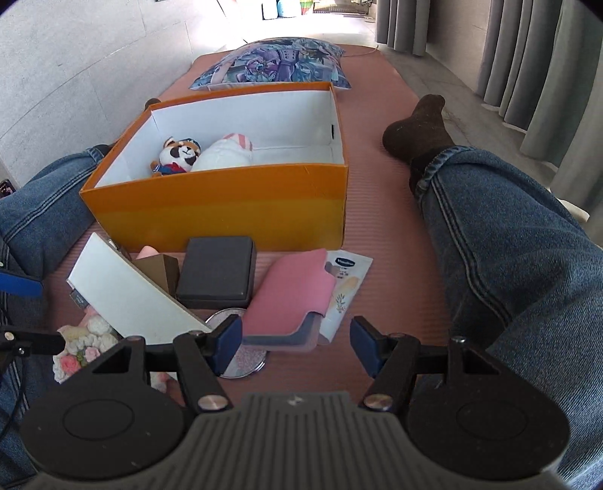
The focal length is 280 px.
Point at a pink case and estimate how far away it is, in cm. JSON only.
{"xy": [290, 297], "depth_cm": 23.6}
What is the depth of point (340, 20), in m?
1.60
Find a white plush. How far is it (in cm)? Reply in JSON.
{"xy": [222, 156], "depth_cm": 33.3}
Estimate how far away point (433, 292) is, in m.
0.28
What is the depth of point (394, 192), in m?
0.37
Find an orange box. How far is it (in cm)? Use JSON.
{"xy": [225, 210], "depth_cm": 27.4}
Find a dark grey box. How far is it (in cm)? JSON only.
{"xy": [216, 270], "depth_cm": 27.4}
